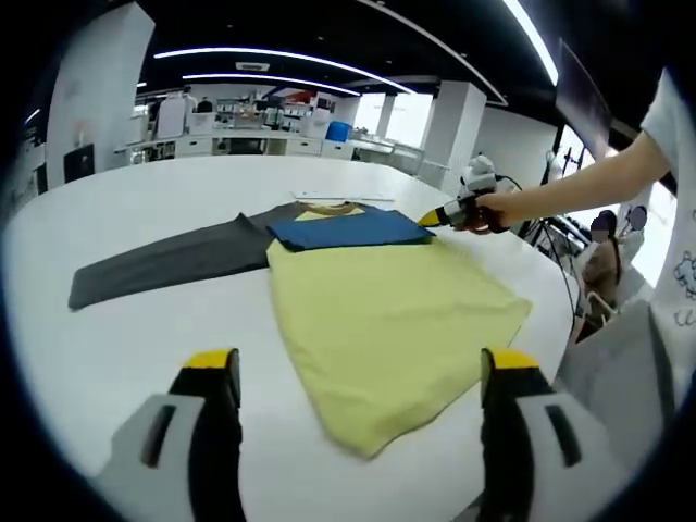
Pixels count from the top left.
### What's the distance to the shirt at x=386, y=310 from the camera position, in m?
0.26 meters.

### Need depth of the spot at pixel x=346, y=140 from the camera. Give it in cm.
264 centimeters.

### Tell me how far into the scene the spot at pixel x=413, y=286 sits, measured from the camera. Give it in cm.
31 centimeters.

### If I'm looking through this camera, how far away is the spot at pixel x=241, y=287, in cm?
24 centimeters.

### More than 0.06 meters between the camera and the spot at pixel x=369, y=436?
Yep.

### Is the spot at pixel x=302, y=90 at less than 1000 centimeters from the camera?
Yep.

